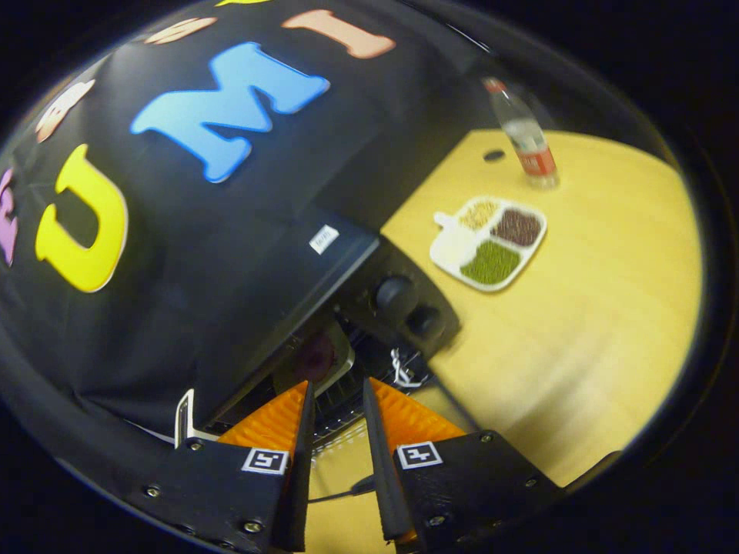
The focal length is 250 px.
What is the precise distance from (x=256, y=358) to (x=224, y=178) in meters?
0.37

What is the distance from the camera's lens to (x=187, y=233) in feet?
1.20

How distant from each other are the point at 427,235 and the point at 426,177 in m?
0.21

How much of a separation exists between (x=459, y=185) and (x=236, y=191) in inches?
17.76

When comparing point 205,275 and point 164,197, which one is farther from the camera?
point 205,275

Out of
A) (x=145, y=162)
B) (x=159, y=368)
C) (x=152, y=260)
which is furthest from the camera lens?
(x=159, y=368)

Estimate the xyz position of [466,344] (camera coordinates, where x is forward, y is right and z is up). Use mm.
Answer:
(280, 123, -92)

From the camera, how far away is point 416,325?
23.6 centimetres

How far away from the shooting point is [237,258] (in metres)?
0.43

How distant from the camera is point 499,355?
0.24 metres

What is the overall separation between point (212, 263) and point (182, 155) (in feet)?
0.84

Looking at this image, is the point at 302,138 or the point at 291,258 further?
the point at 302,138

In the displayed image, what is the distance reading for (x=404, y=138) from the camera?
46.6 cm

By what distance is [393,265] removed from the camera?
0.643ft

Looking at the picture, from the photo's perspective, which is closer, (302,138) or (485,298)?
(485,298)

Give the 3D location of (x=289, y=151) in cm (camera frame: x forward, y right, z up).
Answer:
(39.1, -13.9, 27.1)

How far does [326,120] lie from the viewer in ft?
1.27

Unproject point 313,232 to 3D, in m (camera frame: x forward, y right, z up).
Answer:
(0.282, -0.065, 0.060)

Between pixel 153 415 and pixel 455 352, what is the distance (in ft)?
2.58

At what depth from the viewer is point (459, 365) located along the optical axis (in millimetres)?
268

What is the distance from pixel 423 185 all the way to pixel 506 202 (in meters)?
0.26

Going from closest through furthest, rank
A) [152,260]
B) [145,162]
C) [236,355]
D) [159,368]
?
[236,355]
[145,162]
[152,260]
[159,368]

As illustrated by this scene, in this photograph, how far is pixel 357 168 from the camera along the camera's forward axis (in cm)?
45.8
